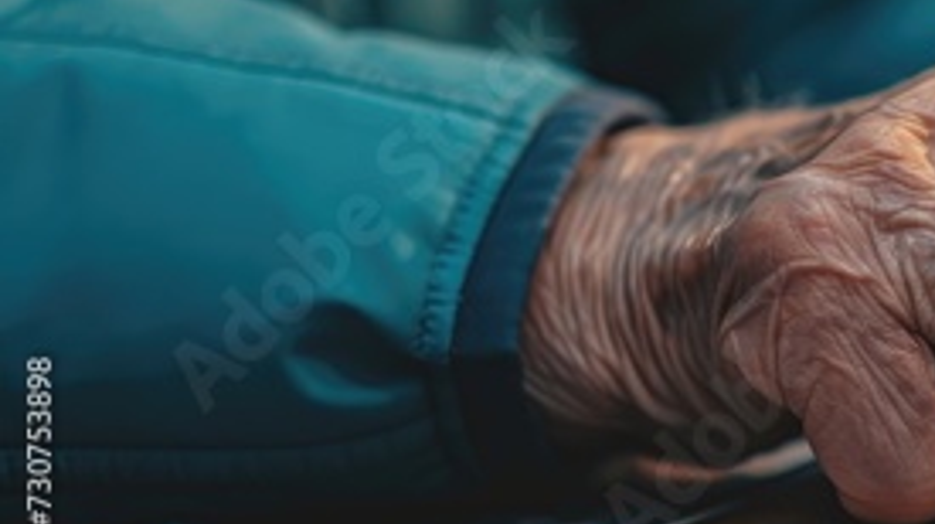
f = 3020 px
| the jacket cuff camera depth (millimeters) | 674 |
